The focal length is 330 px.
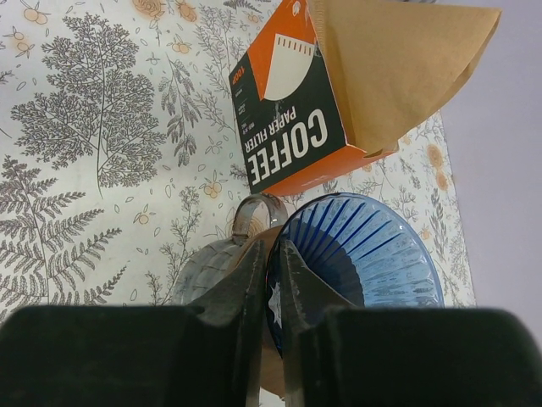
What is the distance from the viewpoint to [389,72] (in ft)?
0.655

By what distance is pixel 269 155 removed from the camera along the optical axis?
0.291 m

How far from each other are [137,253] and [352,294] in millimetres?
165

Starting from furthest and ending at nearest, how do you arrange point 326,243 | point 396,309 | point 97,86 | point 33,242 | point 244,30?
point 244,30
point 97,86
point 33,242
point 326,243
point 396,309

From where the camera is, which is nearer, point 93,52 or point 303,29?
point 303,29

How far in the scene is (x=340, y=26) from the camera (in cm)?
21.7

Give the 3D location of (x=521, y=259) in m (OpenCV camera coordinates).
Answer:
(0.329, 0.070, 0.437)

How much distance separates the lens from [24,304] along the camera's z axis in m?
0.213

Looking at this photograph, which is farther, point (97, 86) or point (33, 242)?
point (97, 86)

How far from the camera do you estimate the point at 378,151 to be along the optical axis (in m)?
0.224

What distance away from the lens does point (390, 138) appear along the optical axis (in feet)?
0.700

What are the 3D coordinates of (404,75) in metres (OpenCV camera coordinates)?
(0.076, -0.077, 0.193)

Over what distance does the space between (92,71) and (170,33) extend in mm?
89

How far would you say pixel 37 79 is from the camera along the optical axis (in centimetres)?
24.9

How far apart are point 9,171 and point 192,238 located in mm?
136

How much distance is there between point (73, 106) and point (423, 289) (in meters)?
0.278

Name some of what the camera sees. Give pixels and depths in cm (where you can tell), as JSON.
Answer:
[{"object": "blue ribbed dripper", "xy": [364, 255], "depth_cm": 18.1}, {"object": "glass server", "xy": [212, 267]}, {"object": "orange-and-black box", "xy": [288, 127], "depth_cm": 26.8}]

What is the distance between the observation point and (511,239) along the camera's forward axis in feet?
1.474
